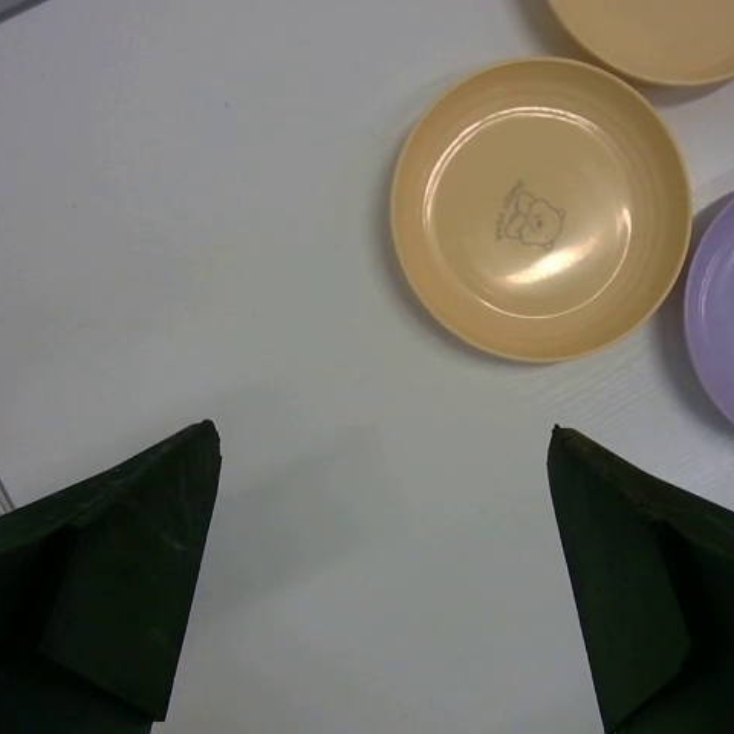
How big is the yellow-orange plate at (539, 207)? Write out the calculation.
Actual span ≈ 19.7 cm
Edges: (541, 58), (541, 360)
Span in pixels = 360 - 58 = 302 px
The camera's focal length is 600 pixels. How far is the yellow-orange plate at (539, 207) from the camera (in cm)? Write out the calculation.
Distance = focal length × actual span / span in pixels = 600 × 19.7 / 302 = 39.1 cm
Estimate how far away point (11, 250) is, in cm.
40.0
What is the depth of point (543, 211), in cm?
41.0
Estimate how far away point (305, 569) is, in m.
0.413
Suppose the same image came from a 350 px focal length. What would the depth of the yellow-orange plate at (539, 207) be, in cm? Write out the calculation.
Distance = focal length × actual span / span in pixels = 350 × 19.7 / 302 = 22.8 cm
